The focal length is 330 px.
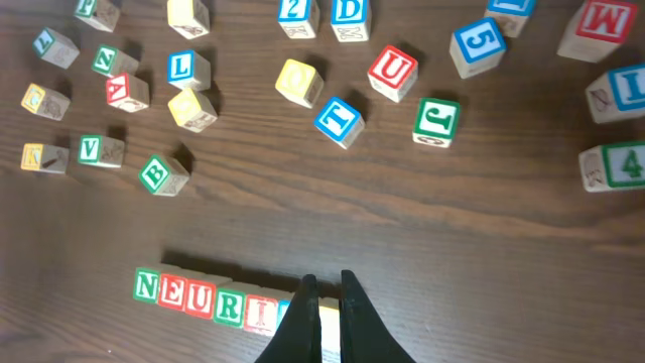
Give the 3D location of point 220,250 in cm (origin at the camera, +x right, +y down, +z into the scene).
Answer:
(-9.9, 7.1, 32.6)

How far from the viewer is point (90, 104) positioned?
15.73 inches

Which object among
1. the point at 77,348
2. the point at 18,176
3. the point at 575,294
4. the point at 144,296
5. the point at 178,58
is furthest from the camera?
the point at 18,176

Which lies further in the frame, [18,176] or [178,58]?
[18,176]

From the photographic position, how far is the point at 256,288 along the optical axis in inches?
11.73

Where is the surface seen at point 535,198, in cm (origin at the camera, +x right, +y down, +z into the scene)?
(17.0, 1.4, 25.4)

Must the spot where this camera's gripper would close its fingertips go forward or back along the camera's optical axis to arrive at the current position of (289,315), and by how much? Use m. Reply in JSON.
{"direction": "back", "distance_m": 0.025}

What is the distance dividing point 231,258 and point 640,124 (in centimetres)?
35.5

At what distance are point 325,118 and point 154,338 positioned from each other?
0.285m

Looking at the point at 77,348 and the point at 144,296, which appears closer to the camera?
the point at 144,296

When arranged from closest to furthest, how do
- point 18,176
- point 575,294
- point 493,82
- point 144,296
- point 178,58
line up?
point 575,294 < point 493,82 < point 144,296 < point 178,58 < point 18,176

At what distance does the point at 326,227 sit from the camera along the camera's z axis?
299 millimetres

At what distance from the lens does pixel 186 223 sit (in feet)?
1.119

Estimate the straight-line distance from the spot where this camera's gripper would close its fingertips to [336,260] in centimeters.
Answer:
20.2

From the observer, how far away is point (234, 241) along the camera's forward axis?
0.323 m

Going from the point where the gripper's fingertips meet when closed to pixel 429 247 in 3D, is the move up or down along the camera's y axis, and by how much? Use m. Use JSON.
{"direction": "down", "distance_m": 0.022}

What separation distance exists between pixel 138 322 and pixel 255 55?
1.008ft

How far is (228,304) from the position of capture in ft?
0.934

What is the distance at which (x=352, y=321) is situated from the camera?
66mm

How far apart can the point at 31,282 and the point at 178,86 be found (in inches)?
12.03

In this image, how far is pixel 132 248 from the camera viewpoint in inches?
14.04

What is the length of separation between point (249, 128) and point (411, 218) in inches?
7.10

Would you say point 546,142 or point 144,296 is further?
point 144,296

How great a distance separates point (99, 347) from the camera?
355 mm

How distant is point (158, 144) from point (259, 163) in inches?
5.02

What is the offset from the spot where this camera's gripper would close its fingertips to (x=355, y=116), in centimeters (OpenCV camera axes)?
(3.0, -8.7, 17.6)

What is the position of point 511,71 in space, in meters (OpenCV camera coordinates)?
(0.160, -0.090, 0.270)
